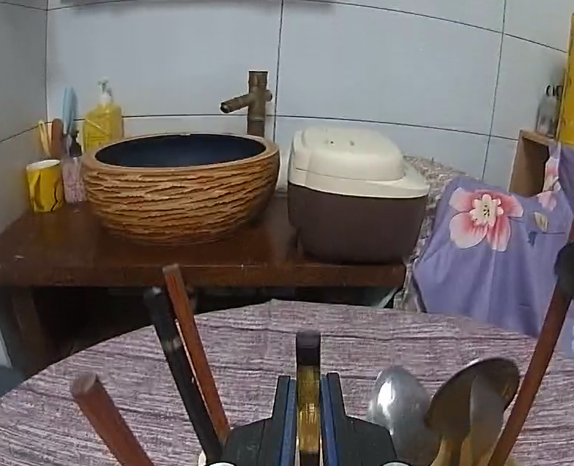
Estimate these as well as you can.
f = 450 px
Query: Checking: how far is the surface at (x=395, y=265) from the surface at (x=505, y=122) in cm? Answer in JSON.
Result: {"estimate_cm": 70.2}
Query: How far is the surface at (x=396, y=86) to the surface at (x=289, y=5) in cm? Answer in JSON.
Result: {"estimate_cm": 33.9}
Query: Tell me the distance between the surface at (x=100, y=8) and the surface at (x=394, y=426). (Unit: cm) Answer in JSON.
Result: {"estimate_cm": 111.7}
